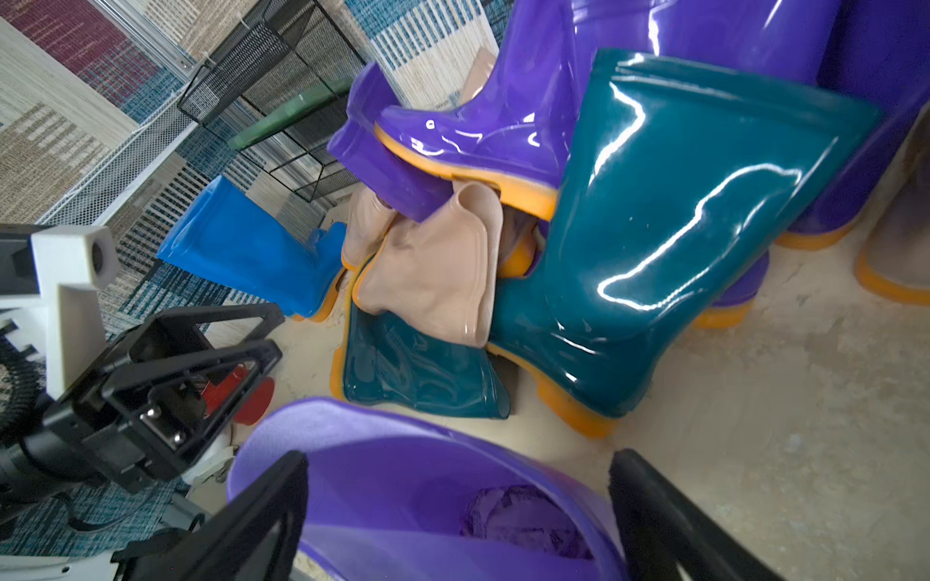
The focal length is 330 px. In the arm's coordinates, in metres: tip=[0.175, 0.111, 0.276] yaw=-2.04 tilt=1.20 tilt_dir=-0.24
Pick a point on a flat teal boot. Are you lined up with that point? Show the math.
Flat teal boot: at (418, 372)
Going straight down, the gripper lands at: (622, 536)
Gap right in the image ≈ -0.201 m
Gap up in the image ≈ 0.169 m
Image right, in the arm's axes = (cos(yaw), sin(yaw)) = (cos(-2.04), sin(-2.04)) = (-0.452, -0.892)
Image up, in the arm's axes = (-sin(yaw), cos(yaw)) = (0.892, -0.452)
Move = gap right × image right + gap up × image up = -0.201 × (-0.452, -0.892) + 0.169 × (0.892, -0.452) = (0.242, 0.103) m
Goal = tip + move = (0.175, 0.111) + (0.242, 0.103) = (0.417, 0.214) m
Length of the move = √(0.242² + 0.103²) = 0.263 m
Lined up (within 0.02 m)? 0.263 ≥ 0.02, so no
